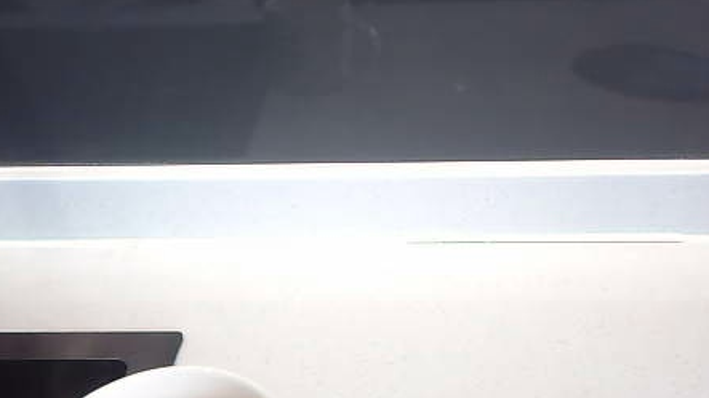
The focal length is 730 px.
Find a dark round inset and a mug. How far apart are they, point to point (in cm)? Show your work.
Dark round inset: at (650, 72), depth ≈ 49.2 cm
Mug: at (316, 29), depth ≈ 48.4 cm
Difference across the image ≈ 22.7 cm
Depth difference = 49.2 − 48.4 = 0.8 cm
Total distance = √(difference across the image² + depth difference²) = √(22.7² + 0.8²) = 22.7 cm
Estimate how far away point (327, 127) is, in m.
0.51
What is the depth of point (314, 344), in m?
0.42
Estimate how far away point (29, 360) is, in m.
0.41
